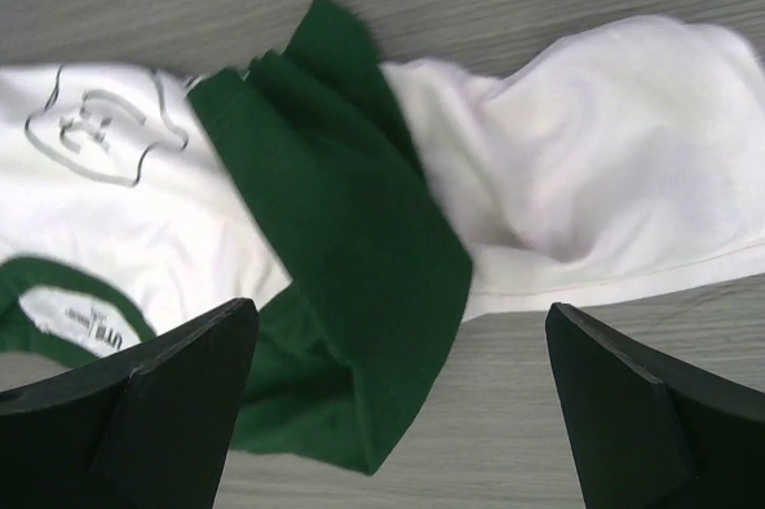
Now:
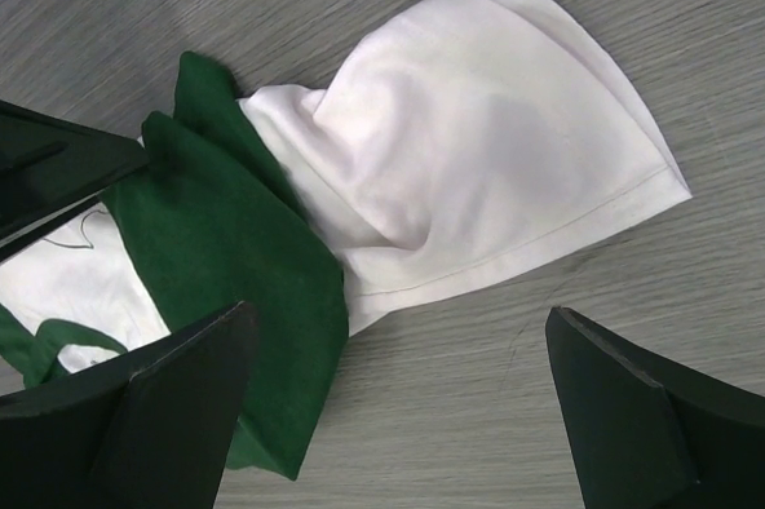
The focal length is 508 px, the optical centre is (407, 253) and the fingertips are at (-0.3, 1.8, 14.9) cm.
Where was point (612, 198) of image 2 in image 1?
[751, 245]
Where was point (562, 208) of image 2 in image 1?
[707, 246]
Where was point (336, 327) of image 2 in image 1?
[452, 322]
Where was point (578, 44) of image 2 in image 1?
[763, 101]
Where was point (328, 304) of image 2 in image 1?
[457, 298]
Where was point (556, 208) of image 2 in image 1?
[701, 244]
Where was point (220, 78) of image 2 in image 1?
[359, 33]
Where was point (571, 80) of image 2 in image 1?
[753, 132]
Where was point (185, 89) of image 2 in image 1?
[311, 34]
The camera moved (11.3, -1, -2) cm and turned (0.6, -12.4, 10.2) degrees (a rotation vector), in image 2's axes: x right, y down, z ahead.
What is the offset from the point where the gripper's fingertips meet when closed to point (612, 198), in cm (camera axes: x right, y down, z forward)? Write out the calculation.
Match in image 1: (751, 245)
Lens distortion: small
With the camera's turn undone = (751, 245) rotated by (-0.6, 12.4, -10.2) degrees = (933, 165)
Shift in x = 933 − 612 = 321 px
Pixels from centre = 933 − 407 = 526 px
Depth = (focal length × move right − pixels from centre × move ahead) ÷ shift = (508 × 11.3 − 526 × (-2)) ÷ 321 = (5740.4 − (-1052)) ÷ 321 = 6792.4 ÷ 321 = 21.2 cm
Right of the camera = (x − centre x) × depth ÷ focal length = (612 − 407) × 21.2 ÷ 508 = 8.6 cm
Down from the camera = (y − centre y) × depth ÷ focal length = (198 − 253) × 21.2 ÷ 508 = -2.3 cm
Offset = (right, down, depth) − fingertips = (8.6, -2.3, 21.2) − (-0.3, 1.8, 14.9) = (8.9, -4.1, 6.3) cm
Would closing now pinch that exact spot? no
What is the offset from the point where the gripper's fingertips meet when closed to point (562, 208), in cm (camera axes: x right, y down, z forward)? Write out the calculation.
Match in image 1: (707, 246)
Lens distortion: small
With the camera's turn undone = (707, 246) rotated by (-0.6, 12.4, -10.2) degrees = (872, 177)
Shift in x = 872 − 562 = 310 px
Pixels from centre = 872 − 407 = 465 px
Depth = (focal length × move right − pixels from centre × move ahead) ÷ shift = (508 × 11.3 − 465 × (-2)) ÷ 310 = (5740.4 − (-930)) ÷ 310 = 6670.4 ÷ 310 = 21.5 cm
Right of the camera = (x − centre x) × depth ÷ focal length = (562 − 407) × 21.5 ÷ 508 = 6.6 cm
Down from the camera = (y − centre y) × depth ÷ focal length = (208 − 253) × 21.5 ÷ 508 = -1.9 cm
Offset = (right, down, depth) − fingertips = (6.6, -1.9, 21.5) − (-0.3, 1.8, 14.9) = (6.9, -3.7, 6.6) cm
Would closing now pinch that exact spot? no
